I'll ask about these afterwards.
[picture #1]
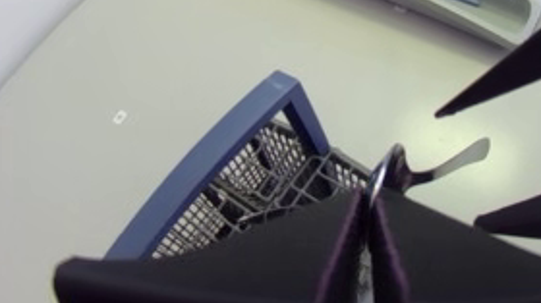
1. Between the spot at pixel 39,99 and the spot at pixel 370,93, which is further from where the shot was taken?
The spot at pixel 39,99
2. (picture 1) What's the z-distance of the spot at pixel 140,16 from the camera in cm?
About 61.1 centimetres
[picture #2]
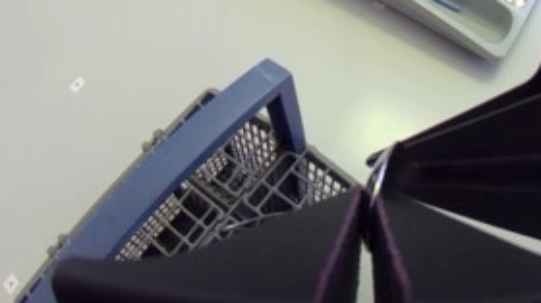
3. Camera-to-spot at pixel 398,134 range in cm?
About 41.8 centimetres
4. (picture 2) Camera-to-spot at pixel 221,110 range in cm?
About 19.0 centimetres
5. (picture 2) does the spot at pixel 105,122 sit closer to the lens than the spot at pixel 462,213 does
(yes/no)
No
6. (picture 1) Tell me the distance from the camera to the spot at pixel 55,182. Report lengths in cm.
About 50.0 centimetres
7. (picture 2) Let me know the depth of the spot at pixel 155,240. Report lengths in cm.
About 26.5 centimetres
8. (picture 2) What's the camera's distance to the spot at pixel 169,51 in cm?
About 48.5 centimetres
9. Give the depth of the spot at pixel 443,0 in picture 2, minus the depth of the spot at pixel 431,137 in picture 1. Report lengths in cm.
7.4 centimetres
